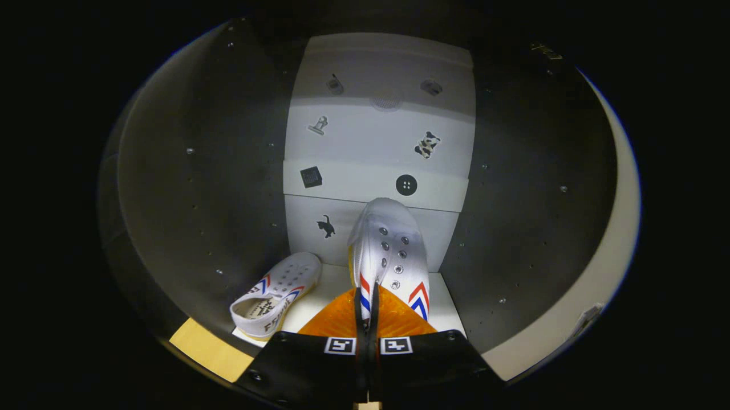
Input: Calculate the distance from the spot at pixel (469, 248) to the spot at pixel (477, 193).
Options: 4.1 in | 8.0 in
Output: 4.1 in
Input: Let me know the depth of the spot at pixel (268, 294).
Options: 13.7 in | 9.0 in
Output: 9.0 in
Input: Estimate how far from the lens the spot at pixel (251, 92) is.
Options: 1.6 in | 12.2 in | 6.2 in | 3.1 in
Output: 6.2 in
